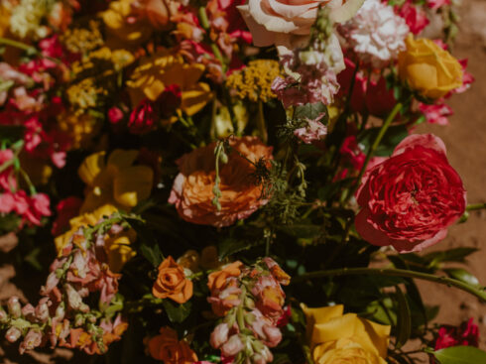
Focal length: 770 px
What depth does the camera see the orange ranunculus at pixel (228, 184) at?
Maybe 62.4 cm.
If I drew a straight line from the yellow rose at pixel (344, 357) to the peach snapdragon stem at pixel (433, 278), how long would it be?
Straight line: 10.6 cm.
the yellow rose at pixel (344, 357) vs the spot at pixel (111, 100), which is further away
The spot at pixel (111, 100) is further.
